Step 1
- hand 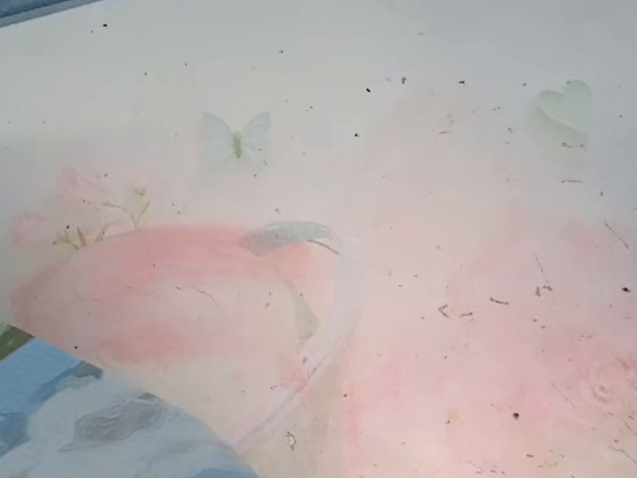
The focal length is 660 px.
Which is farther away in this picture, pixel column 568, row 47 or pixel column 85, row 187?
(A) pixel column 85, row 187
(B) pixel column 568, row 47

(B)

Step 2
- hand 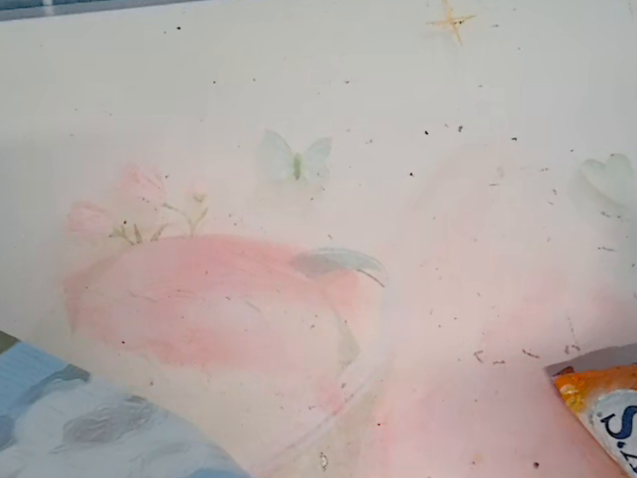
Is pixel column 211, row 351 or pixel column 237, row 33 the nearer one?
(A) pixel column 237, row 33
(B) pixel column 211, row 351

(B)

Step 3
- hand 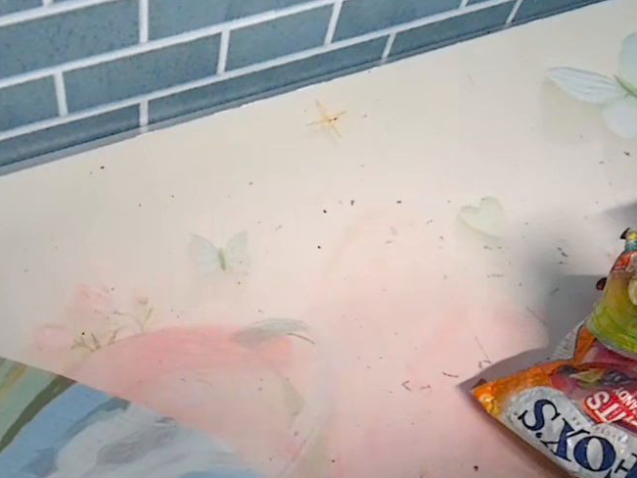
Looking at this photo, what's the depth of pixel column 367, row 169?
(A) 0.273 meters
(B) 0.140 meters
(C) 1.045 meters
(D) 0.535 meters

(D)

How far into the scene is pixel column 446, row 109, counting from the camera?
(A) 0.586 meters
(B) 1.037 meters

(A)

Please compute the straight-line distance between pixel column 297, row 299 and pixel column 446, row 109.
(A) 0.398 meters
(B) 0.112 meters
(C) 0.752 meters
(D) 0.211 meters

(D)

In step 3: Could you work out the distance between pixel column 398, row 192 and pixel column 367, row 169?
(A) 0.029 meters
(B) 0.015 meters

(A)

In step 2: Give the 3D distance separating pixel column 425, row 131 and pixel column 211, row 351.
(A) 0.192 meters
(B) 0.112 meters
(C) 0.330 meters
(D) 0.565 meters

(A)

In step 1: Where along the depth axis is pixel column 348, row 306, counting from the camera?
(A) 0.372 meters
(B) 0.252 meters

(A)

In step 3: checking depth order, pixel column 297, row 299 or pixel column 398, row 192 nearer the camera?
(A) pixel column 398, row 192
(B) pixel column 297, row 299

(B)

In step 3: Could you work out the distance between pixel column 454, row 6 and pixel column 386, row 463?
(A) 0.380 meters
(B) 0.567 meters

(A)

